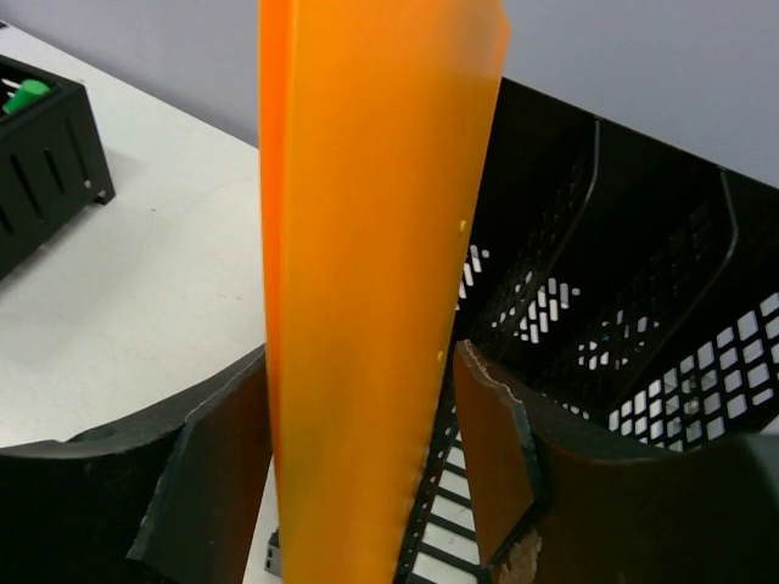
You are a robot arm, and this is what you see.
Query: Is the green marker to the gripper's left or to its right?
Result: left
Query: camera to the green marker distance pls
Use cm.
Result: 41.1 cm
